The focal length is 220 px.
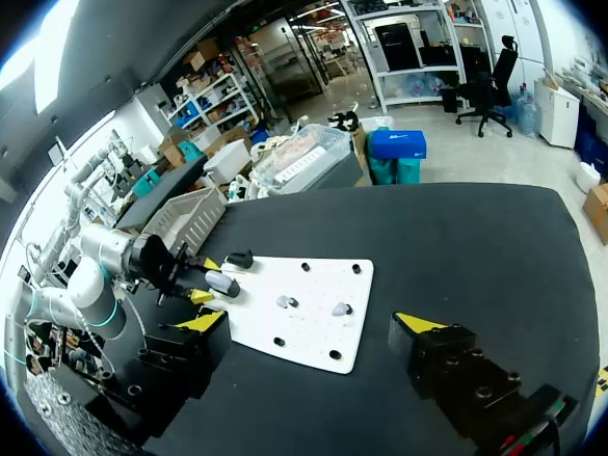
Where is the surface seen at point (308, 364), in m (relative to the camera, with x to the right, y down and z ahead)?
(0.004, 0.166, 0.231)

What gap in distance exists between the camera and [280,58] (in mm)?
4301

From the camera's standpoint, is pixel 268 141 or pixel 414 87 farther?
pixel 414 87

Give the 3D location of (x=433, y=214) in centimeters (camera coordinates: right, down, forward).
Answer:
(20.8, -2.3, 30.8)

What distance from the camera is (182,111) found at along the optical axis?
149.39 inches

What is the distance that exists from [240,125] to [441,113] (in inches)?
115.53

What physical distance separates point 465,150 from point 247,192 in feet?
5.983

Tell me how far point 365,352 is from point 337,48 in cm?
640.1

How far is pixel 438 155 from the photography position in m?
1.569

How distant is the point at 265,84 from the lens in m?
3.113

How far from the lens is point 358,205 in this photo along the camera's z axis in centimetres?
39.6

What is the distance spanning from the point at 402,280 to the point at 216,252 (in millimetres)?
405

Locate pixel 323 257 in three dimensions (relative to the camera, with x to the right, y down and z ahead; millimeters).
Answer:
(32, 47, 348)

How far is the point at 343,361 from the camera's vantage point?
0.710 feet

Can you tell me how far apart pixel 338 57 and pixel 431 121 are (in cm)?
412.6

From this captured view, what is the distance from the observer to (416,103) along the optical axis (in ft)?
8.005

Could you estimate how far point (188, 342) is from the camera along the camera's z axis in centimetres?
6.3

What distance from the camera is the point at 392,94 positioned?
7.953 ft

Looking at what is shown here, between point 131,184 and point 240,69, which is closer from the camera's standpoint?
point 131,184

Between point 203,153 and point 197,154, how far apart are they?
0.088 meters

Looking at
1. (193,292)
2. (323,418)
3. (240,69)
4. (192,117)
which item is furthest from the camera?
(192,117)

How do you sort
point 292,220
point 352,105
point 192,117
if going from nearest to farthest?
1. point 292,220
2. point 352,105
3. point 192,117

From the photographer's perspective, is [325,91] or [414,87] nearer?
[414,87]
